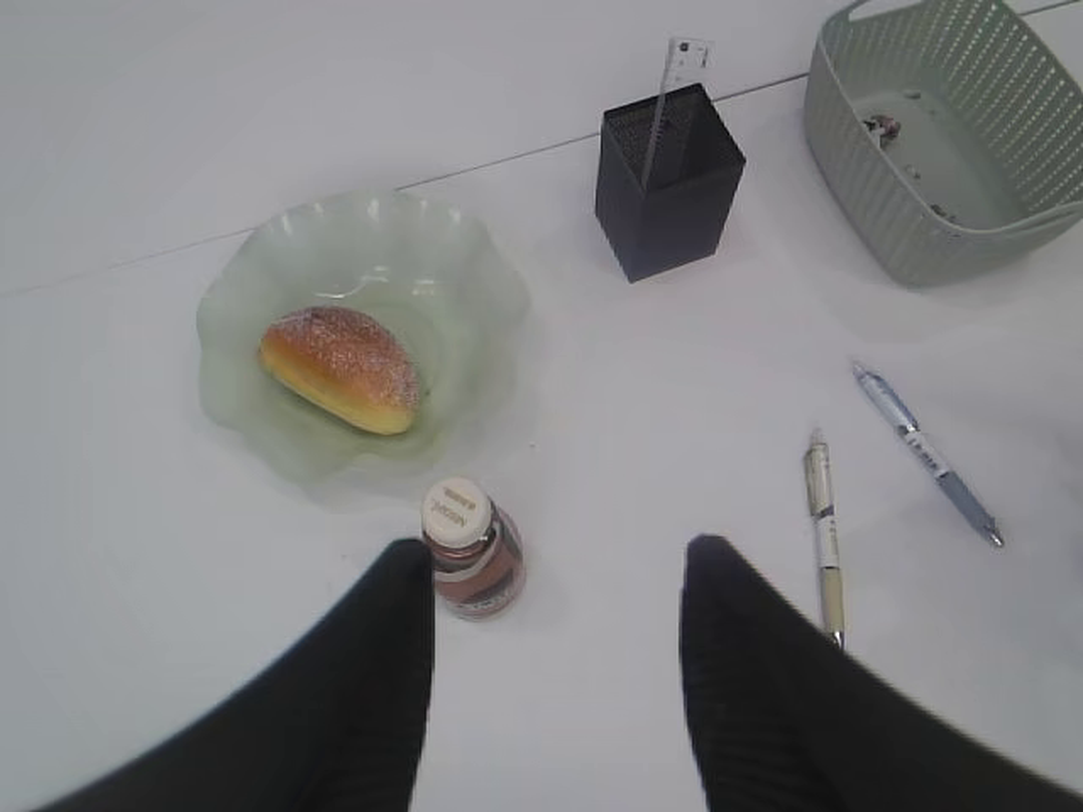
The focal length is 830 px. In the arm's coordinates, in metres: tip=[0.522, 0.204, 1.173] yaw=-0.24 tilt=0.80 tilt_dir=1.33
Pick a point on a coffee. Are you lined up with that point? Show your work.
Coffee: at (469, 545)
Spot straight below the gripper: (546, 721)
Offset right in the picture ~ -0.038 m
Offset up in the picture ~ 0.070 m
Picture right, in the arm's axes = (cos(yaw), sin(yaw)) = (cos(-0.24), sin(-0.24)) = (0.971, -0.238)
Picture up, in the arm's axes = (-sin(yaw), cos(yaw)) = (0.238, 0.971)
Move = offset right * picture right + offset up * picture up = -0.038 * (0.971, -0.238) + 0.070 * (0.238, 0.971) = (-0.020, 0.077) m
Target = tip + move = (0.522, 0.204) + (-0.020, 0.077) = (0.502, 0.281) m
Length of the move = sqrt((-0.020)**2 + 0.077**2) = 0.080 m
Lined up (within 0.02 m)? 0.080 >= 0.02, so no
